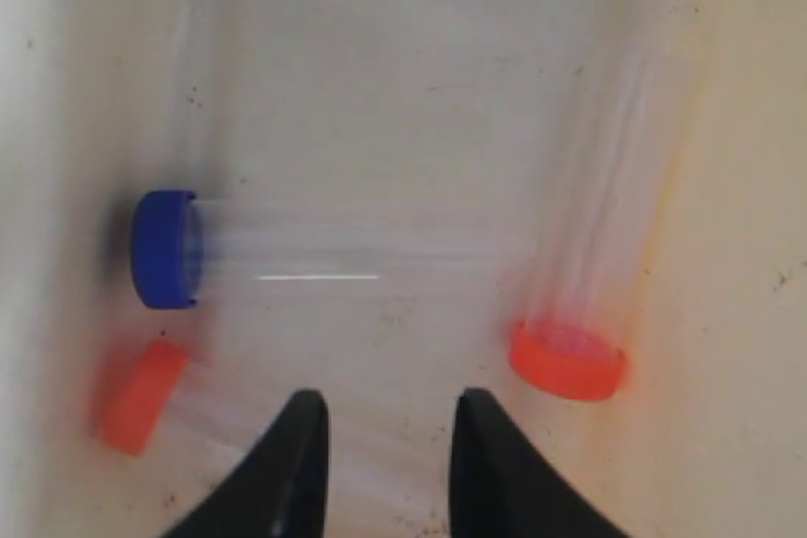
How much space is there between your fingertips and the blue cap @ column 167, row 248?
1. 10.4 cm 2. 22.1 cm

1. 10.4 cm

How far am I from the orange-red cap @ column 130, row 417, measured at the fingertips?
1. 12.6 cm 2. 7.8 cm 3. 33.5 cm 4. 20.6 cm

1. 12.6 cm

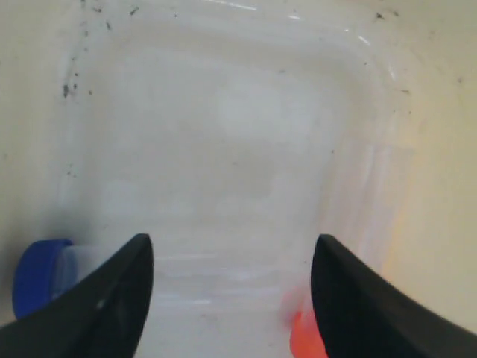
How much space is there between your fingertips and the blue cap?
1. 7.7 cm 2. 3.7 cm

1. 7.7 cm

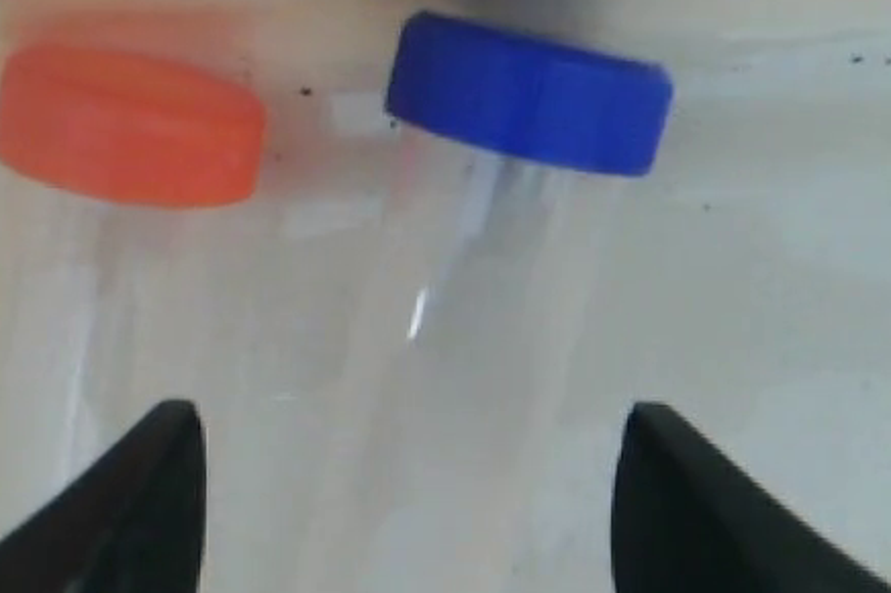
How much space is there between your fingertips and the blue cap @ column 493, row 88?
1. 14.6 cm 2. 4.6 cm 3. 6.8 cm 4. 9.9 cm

2. 4.6 cm

